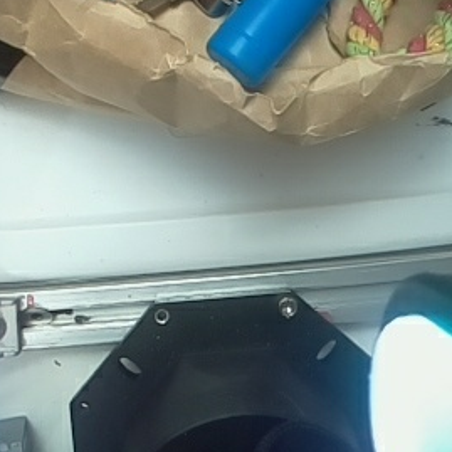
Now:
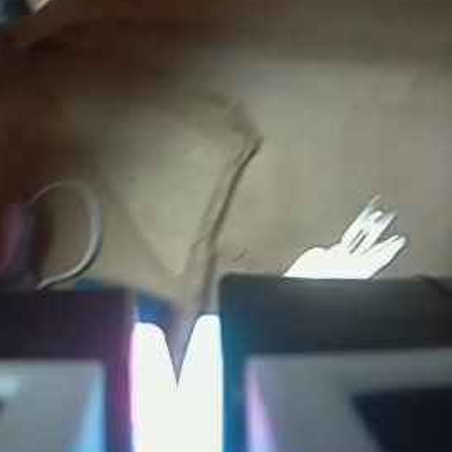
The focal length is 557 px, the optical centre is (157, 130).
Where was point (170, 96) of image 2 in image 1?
out of view
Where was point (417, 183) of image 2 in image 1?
out of view
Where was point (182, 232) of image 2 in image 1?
out of view
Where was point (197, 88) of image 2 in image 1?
out of view
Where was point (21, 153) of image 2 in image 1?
out of view
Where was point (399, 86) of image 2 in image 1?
out of view
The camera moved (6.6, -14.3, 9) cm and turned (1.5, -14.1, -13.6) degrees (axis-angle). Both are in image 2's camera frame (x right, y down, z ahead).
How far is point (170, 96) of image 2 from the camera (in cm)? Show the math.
In image 1: out of view, so can't triangulate
Estimated depth ≈ 20.2 cm
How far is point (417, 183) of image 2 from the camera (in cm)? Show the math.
In image 1: out of view, so can't triangulate
Estimated depth ≈ 18.0 cm
